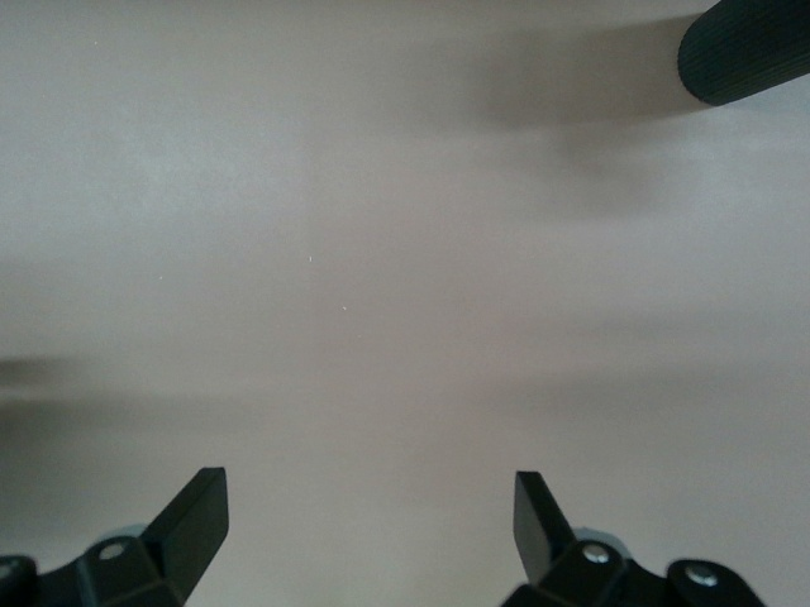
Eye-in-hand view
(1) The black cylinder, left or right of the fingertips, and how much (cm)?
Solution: right by 28.5
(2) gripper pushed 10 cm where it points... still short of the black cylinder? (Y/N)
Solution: Y
